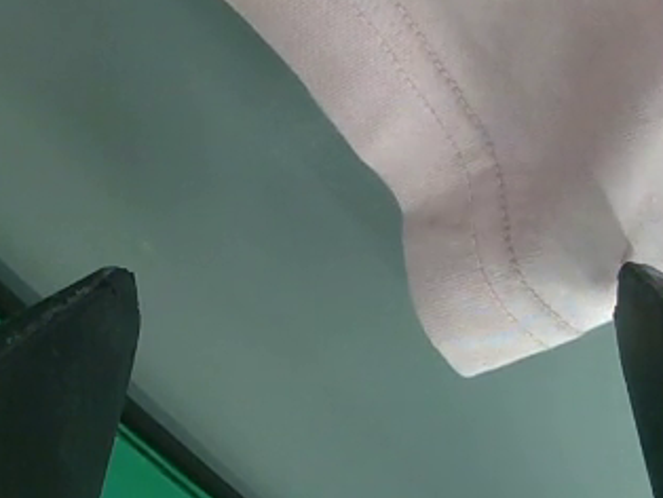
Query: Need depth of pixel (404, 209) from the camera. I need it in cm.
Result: 17.1cm
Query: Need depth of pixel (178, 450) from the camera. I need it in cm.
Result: 25.5cm
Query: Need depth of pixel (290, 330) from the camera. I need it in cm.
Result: 21.6cm
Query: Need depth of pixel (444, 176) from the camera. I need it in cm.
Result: 16.4cm
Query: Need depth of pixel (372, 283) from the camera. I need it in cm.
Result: 20.1cm
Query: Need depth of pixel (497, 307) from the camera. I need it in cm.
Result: 16.8cm
